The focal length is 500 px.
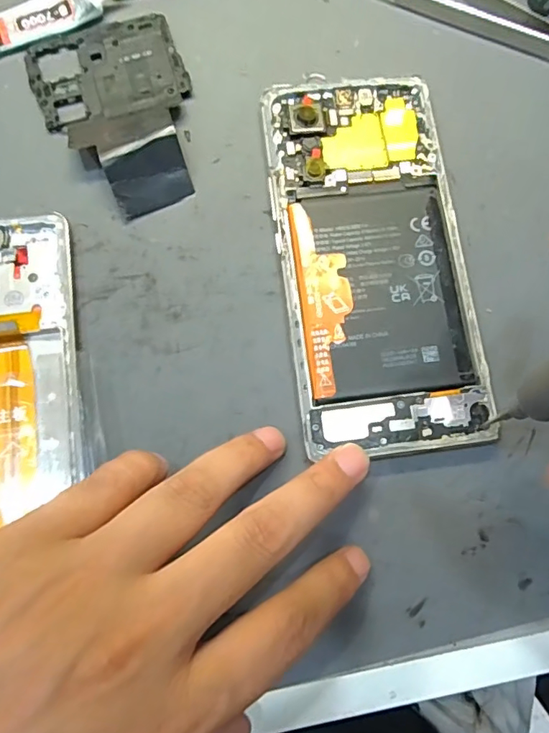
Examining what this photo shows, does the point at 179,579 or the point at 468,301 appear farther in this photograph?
the point at 468,301

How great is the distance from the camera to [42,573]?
120 millimetres

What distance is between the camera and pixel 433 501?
0.18m

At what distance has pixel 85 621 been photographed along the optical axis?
0.379ft

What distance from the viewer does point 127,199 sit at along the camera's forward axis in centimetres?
21.2

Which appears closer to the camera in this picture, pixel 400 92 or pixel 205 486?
pixel 205 486

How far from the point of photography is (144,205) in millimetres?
213

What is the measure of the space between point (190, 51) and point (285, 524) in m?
0.21

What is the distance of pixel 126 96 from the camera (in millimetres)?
227

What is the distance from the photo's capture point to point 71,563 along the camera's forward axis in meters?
0.12

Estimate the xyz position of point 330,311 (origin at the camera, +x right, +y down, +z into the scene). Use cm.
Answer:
(2.2, -2.0, 19.2)

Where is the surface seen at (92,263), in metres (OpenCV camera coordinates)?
(-0.072, -0.040, 0.212)

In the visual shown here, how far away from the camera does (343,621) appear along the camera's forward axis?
0.547ft

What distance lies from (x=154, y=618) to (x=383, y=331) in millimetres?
123

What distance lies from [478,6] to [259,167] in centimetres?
12.9

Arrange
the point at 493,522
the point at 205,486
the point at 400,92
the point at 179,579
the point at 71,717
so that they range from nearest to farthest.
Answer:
the point at 71,717, the point at 179,579, the point at 205,486, the point at 493,522, the point at 400,92

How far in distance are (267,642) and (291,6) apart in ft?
0.86

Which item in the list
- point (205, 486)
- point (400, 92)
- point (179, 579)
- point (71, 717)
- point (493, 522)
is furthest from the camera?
point (400, 92)

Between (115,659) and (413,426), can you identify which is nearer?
(115,659)

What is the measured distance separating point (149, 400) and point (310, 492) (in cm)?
7.5

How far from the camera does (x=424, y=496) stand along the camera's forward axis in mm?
177

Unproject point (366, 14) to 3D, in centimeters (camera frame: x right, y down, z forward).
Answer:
(4.3, -16.0, 23.8)

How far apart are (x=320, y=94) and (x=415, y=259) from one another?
8.5 cm
